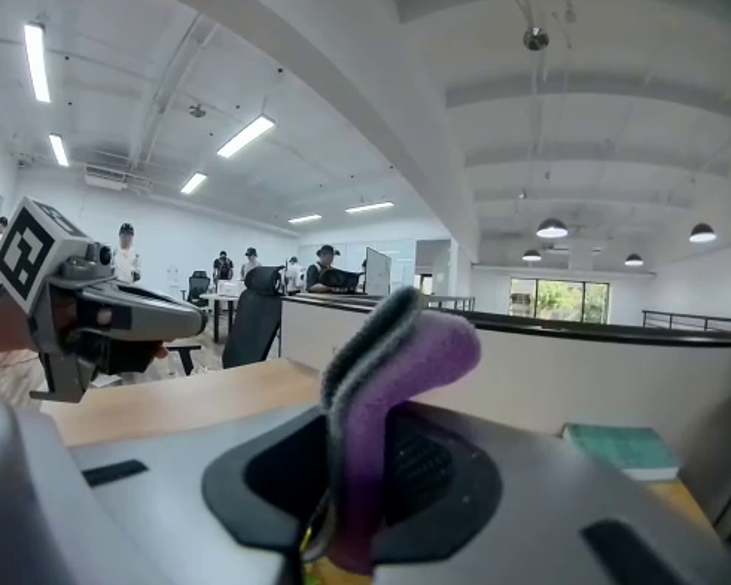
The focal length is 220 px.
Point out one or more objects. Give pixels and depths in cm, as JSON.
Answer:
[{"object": "cloth", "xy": [386, 386], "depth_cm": 7.6}]

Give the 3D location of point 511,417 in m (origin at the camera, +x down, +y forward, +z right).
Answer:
(0.305, 0.457, 0.357)

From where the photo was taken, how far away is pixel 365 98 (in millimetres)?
1073

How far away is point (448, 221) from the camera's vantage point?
3.349 metres

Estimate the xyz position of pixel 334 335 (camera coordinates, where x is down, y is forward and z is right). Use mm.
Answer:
(146, 741, -104)

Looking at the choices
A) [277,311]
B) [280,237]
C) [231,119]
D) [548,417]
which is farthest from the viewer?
[280,237]

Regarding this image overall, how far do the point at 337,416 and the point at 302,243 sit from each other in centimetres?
580.5

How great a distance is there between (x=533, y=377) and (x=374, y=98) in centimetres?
161.4

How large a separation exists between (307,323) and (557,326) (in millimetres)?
769

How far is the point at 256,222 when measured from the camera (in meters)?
5.505

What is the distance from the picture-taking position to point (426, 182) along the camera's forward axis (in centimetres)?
212.9

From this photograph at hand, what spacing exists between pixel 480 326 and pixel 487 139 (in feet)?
12.389

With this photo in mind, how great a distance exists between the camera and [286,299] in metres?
0.882

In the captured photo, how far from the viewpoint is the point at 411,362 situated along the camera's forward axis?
0.076 meters

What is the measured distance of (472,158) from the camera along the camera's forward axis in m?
3.406

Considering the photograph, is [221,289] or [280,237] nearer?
[221,289]

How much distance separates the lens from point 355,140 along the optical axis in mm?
3274

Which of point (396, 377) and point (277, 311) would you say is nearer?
point (396, 377)
